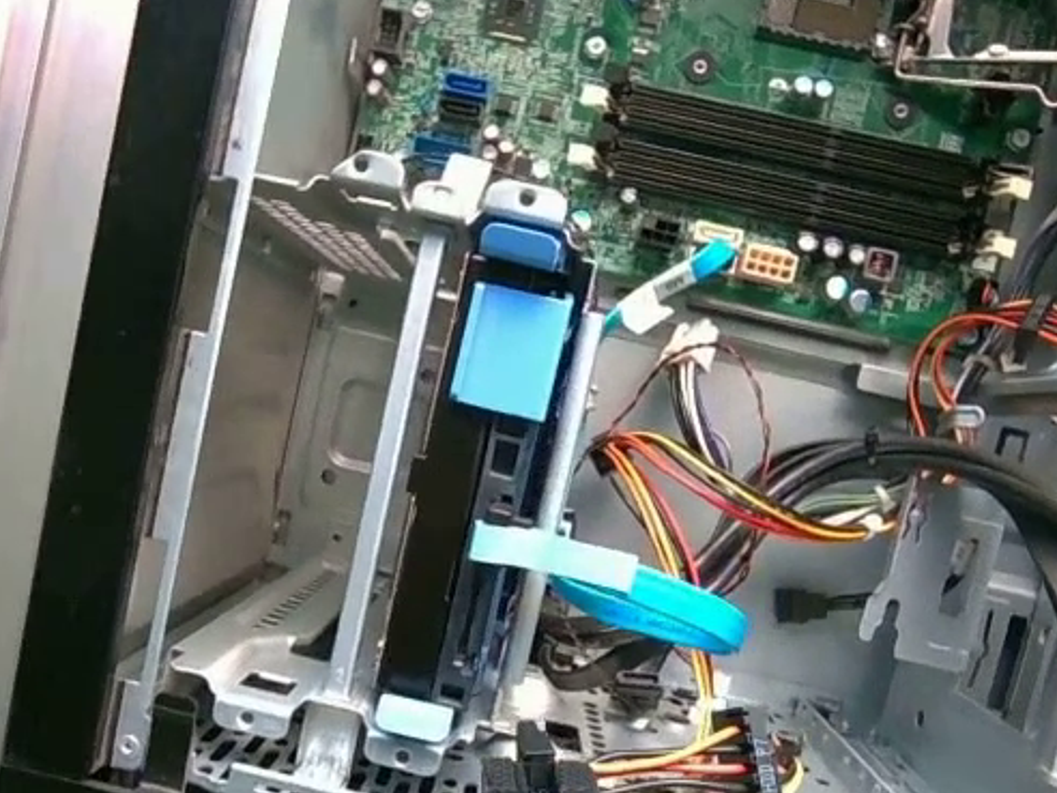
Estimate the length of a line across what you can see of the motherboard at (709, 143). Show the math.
Real size ≈ 24.5 cm
Opposite edges: (357, 143), (1032, 143)
Size in the image = 1032 - 357 = 675 px
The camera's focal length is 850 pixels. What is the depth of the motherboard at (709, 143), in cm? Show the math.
Distance from the camera = focal length × real size / size in the image = 850 × 24.5 / 675 = 30.9 cm
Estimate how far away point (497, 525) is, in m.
0.181
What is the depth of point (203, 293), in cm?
17.3
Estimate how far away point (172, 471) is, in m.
0.176
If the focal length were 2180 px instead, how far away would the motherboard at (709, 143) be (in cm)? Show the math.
Distance from the camera = focal length × real size / size in the image = 2180 × 24.5 / 675 = 79.1 cm
